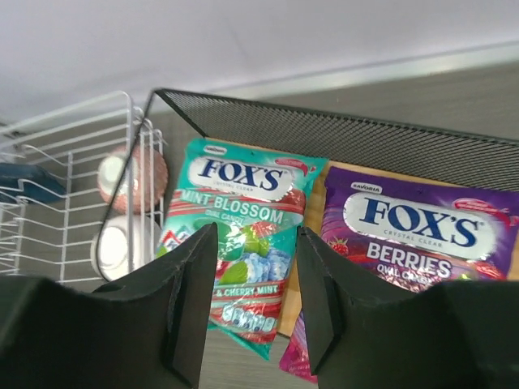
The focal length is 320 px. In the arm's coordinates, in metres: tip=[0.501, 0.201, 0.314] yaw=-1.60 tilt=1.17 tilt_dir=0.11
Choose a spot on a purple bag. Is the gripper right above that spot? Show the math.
Purple bag: at (420, 235)
Where the gripper would land: (330, 265)
Gap right in the picture ≈ 0.085 m
Gap up in the picture ≈ 0.009 m
Picture right, in the arm's axes = (cos(yaw), sin(yaw)) = (cos(-1.60), sin(-1.60)) = (-0.029, -1.000)
Picture up, in the arm's axes = (-sin(yaw), cos(yaw)) = (1.000, -0.029)
Move = gap right × picture right + gap up × picture up = 0.085 × (-0.029, -1.000) + 0.009 × (1.000, -0.029) = (0.007, -0.085) m
Target = tip + move = (0.501, 0.201) + (0.007, -0.085) = (0.508, 0.116) m
Distance to move = √(0.007² + (-0.085)²) = 0.085 m
Lined up (within 0.02 m)? 0.085 ≥ 0.02, so no
